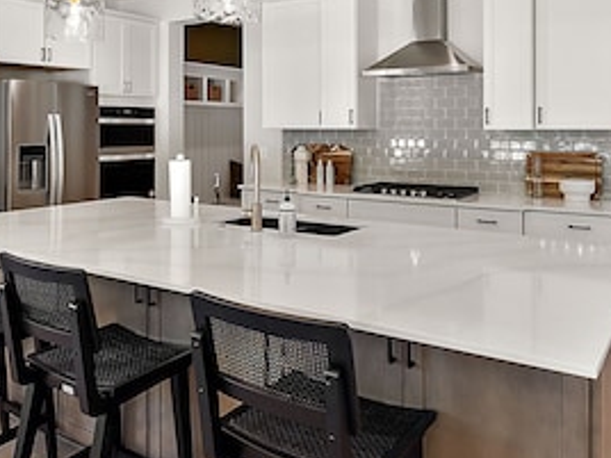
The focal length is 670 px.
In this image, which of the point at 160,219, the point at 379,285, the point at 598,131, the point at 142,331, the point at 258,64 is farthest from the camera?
the point at 258,64

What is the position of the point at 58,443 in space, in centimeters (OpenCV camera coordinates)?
(-101, 85, 281)

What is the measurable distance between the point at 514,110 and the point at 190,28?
12.3 ft

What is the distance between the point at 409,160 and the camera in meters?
4.95

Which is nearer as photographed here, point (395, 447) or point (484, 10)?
point (395, 447)

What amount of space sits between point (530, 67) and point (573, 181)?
749 mm

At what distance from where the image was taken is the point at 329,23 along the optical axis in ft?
15.7

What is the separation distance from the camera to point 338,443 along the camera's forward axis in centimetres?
149

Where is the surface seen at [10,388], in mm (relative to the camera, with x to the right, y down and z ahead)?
(-1325, 697, 3040)

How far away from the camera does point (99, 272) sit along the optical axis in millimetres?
2106

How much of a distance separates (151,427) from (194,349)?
109 centimetres

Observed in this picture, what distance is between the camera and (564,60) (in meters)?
4.07

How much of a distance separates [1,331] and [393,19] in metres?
3.58

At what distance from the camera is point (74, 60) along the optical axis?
17.4 ft

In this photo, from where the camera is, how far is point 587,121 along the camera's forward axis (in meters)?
4.06

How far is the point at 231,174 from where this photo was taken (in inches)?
298

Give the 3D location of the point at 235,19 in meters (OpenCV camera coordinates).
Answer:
(-0.31, -0.95, 2.88)

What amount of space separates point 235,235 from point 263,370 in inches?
46.5

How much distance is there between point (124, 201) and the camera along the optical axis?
381 centimetres

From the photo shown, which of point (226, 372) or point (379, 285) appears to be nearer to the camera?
point (226, 372)

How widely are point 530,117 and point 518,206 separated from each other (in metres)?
0.64

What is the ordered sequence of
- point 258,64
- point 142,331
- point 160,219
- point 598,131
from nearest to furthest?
point 142,331 → point 160,219 → point 598,131 → point 258,64

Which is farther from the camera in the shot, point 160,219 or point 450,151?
point 450,151
